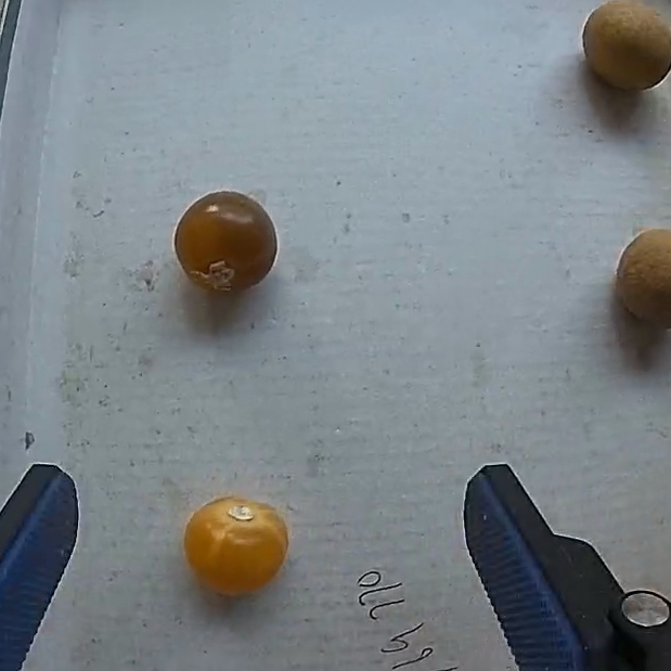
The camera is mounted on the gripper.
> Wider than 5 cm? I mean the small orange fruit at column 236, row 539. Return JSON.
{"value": false}
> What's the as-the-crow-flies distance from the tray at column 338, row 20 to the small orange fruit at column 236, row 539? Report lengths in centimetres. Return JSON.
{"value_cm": 14.0}
